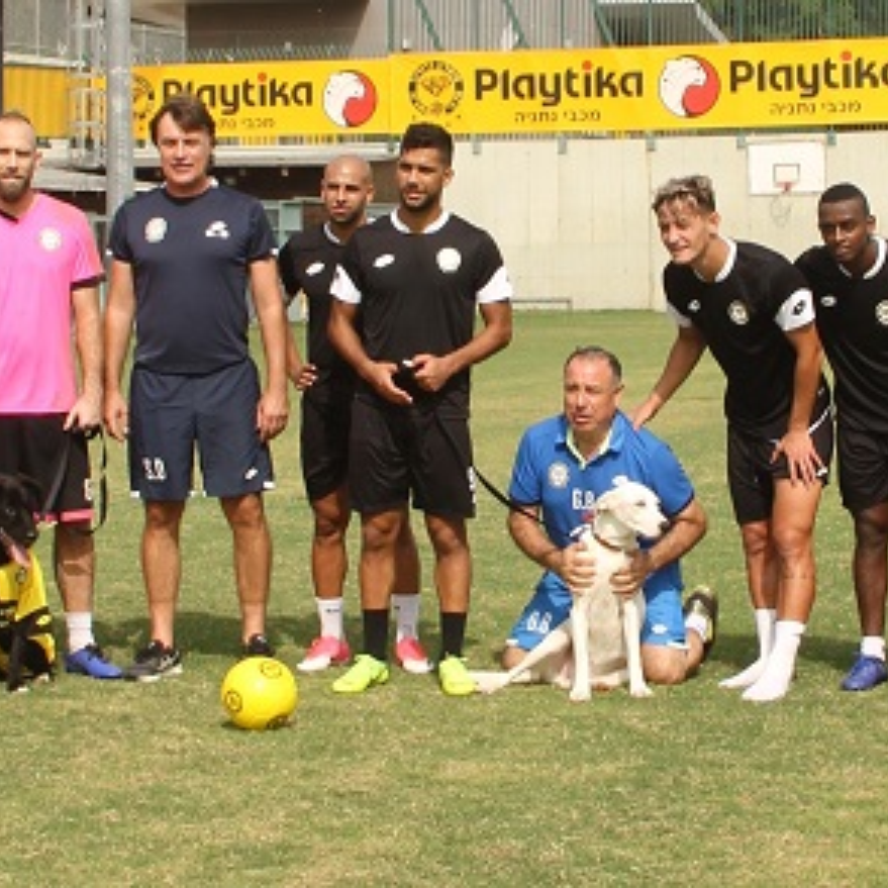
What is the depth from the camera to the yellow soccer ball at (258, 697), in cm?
784.4
